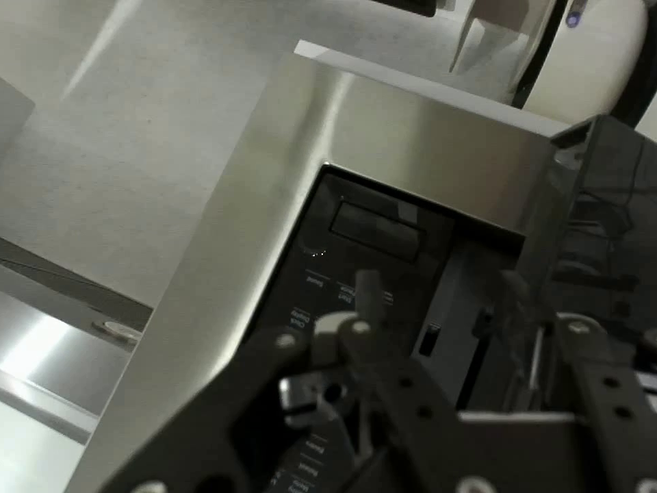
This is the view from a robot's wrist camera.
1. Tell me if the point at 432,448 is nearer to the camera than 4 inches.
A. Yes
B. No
A. Yes
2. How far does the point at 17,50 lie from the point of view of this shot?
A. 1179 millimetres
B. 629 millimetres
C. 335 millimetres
A. 1179 millimetres
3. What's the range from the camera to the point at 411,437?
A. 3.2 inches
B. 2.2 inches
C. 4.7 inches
A. 3.2 inches
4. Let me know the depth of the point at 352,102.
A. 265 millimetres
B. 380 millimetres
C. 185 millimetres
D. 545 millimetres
B. 380 millimetres
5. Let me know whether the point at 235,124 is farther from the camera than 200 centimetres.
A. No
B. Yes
A. No
